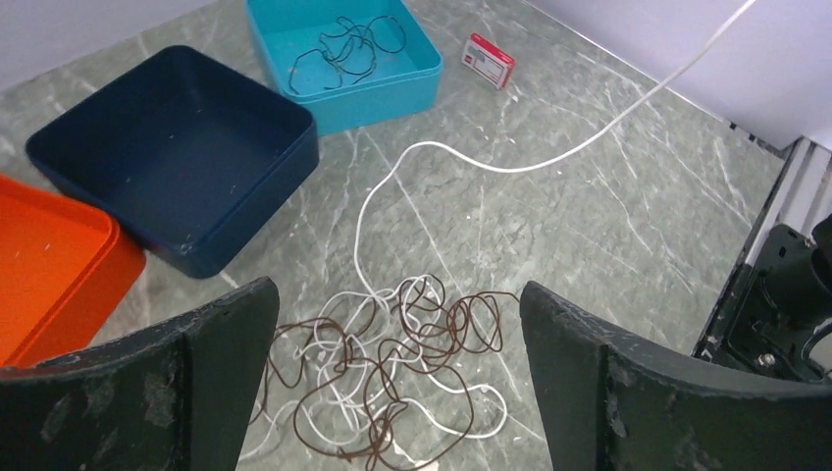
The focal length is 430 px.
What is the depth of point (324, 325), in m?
0.368
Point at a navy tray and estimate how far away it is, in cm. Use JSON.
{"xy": [182, 149], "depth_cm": 43.7}
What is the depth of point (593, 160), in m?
0.510
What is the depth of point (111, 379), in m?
0.067
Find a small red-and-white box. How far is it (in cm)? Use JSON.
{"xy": [487, 58], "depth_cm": 53.5}
